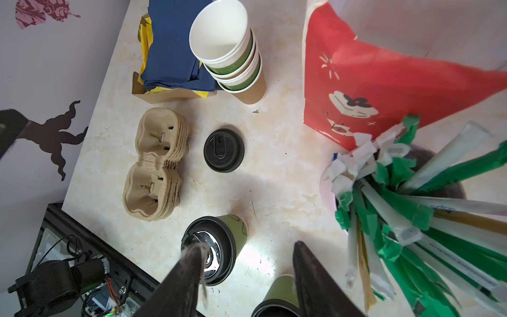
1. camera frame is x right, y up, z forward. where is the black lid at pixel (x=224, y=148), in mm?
(-45, 5, 369)
